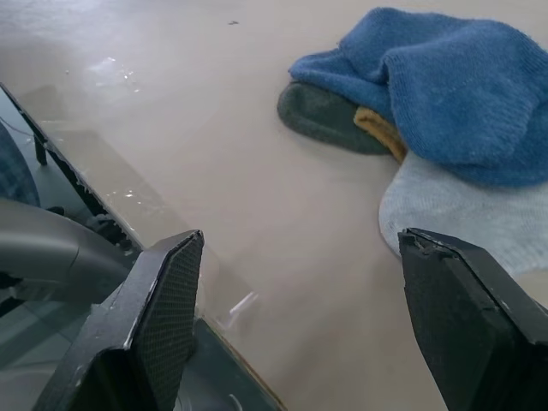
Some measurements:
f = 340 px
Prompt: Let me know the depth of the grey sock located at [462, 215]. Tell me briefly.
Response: 138 millimeters from the camera.

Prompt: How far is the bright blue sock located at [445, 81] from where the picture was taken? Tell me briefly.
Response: The depth is 146 millimeters.

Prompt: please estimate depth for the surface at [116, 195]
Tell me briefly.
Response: About 176 millimeters from the camera.

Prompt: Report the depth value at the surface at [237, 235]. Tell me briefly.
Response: Maybe 154 millimeters.

